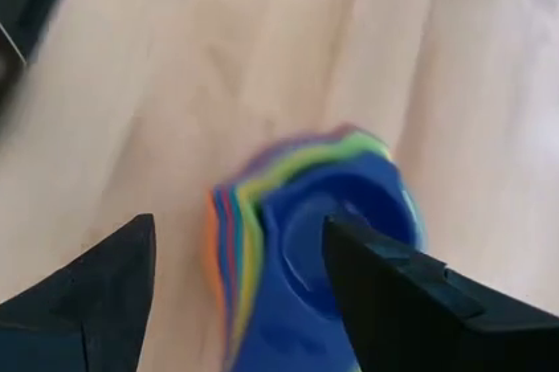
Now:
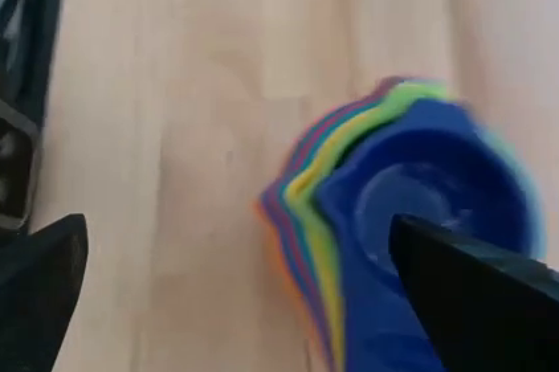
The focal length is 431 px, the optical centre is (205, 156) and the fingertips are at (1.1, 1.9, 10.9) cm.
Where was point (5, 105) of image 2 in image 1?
[5, 31]
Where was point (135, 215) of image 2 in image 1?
[91, 169]
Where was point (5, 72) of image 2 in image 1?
out of view
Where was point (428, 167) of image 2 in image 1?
[353, 206]
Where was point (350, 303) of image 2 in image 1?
[260, 297]
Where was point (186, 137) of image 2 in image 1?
[158, 112]
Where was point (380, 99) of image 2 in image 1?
[338, 140]
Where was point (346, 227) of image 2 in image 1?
[276, 235]
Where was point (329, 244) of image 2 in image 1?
[258, 245]
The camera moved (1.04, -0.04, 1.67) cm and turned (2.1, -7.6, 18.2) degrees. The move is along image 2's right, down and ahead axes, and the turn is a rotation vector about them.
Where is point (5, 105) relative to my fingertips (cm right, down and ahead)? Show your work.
Same point in image 1: (5, 31)
Lens distortion: small
With the camera's turn undone = (5, 31) rotated by (-2.1, 7.6, -18.2) degrees = (47, 110)
Disparity in x = 47 - 5 = 42 px
Pixels from centre = 47 - 205 = -158 px
Depth = (focal length × move right - pixels from centre × move ahead) / disparity = (431 × 1.04 - (-158) × 1.67) / 42 = (448.24 - (-263.86)) / 42 = 712.1 / 42 = 17.0 cm
Right of the camera = (x - centre x) × depth / focal length = (5 - 205) × 17.0 / 431 = -7.9 cm
Down from the camera = (y - centre y) × depth / focal length = (105 - 156) × 17.0 / 431 = -2.0 cm
Offset = (right, down, depth) - fingertips = (-7.9, -2.0, 17.0) - (1.1, 1.9, 10.9) = (-9.0, -3.9, 6.1) cm
Between the fingers? no
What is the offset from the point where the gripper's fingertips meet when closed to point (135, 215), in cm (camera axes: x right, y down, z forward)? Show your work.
Same point in image 1: (91, 169)
Lens distortion: small
With the camera's turn undone = (91, 169) rotated by (-2.1, 7.6, -18.2) degrees = (161, 209)
Disparity in x = 161 - 135 = 26 px
Pixels from centre = 161 - 205 = -44 px
Depth = (focal length × move right - pixels from centre × move ahead) / disparity = (431 × 1.04 - (-44) × 1.67) / 26 = (448.24 - (-73.48)) / 26 = 521.72 / 26 = 20.1 cm
Right of the camera = (x - centre x) × depth / focal length = (135 - 205) × 20.1 / 431 = -3.3 cm
Down from the camera = (y - centre y) × depth / focal length = (215 - 156) × 20.1 / 431 = 2.8 cm
Offset = (right, down, depth) - fingertips = (-3.3, 2.8, 20.1) - (1.1, 1.9, 10.9) = (-4.4, 0.9, 9.2) cm
Between the fingers? no
